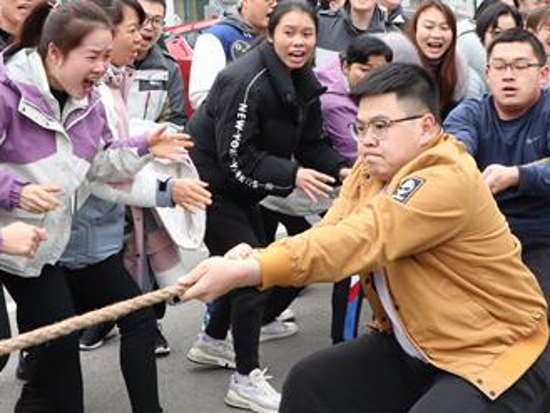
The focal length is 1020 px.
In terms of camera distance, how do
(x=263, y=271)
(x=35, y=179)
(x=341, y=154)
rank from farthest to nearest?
(x=341, y=154) > (x=35, y=179) > (x=263, y=271)

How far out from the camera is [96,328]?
17.7 ft

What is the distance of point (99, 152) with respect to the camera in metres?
3.83

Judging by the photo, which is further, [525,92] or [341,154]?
[341,154]

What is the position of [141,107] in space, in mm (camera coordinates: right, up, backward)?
(-683, 507, -5230)

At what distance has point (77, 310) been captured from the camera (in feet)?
12.9

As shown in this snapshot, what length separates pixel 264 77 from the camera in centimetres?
441

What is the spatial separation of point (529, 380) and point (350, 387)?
52cm

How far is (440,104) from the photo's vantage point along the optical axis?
495 centimetres

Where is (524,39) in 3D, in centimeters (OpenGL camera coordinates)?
(93, 62, -373)

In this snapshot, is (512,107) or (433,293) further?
(512,107)

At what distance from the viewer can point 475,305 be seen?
2.91 m

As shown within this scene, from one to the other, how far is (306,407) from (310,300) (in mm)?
3233

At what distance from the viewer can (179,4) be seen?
16.8 m

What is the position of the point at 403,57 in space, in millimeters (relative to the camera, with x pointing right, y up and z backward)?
(613, 707, -4781)

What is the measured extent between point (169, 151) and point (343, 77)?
1504mm

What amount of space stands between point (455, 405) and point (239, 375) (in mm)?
1878

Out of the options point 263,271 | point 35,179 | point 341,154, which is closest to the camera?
point 263,271

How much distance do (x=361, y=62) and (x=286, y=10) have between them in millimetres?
446

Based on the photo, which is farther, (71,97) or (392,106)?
(71,97)

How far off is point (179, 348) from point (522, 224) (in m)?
2.21

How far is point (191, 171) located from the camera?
14.3 feet

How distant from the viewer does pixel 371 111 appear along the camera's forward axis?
2.91 m
